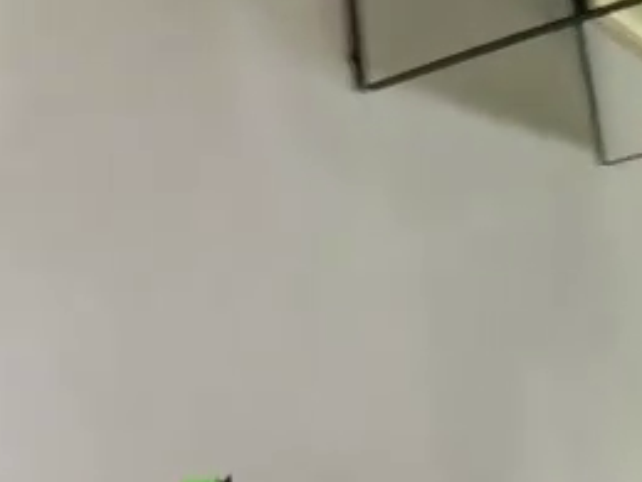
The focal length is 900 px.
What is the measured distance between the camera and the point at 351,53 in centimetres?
56.1

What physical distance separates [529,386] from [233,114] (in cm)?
33.6

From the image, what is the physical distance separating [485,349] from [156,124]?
30.8 centimetres

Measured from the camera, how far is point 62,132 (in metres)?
0.382

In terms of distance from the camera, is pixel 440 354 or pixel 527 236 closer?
pixel 440 354

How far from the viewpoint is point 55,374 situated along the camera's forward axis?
358 millimetres

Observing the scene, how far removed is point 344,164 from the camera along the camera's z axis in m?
0.536

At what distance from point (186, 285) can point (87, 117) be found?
92mm

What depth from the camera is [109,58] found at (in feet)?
1.343

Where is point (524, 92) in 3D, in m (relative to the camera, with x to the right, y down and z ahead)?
(0.174, -0.128, 0.749)

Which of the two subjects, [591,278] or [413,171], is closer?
[413,171]

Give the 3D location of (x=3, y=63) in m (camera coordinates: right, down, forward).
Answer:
(-0.137, -0.075, 0.363)

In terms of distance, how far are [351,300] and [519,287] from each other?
0.210m

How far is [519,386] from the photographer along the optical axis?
2.136 feet

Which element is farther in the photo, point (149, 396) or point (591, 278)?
point (591, 278)

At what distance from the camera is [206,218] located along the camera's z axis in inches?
17.32

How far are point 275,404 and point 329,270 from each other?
90mm

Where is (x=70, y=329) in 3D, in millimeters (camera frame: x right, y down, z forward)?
(-106, 37, 368)

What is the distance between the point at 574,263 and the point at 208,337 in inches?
17.13

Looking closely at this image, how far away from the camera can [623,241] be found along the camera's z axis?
0.873 metres

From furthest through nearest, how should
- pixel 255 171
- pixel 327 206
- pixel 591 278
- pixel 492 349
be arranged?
pixel 591 278, pixel 492 349, pixel 327 206, pixel 255 171

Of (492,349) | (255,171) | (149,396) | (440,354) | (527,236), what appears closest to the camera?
(149,396)

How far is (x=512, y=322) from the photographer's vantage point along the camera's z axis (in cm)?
66.0
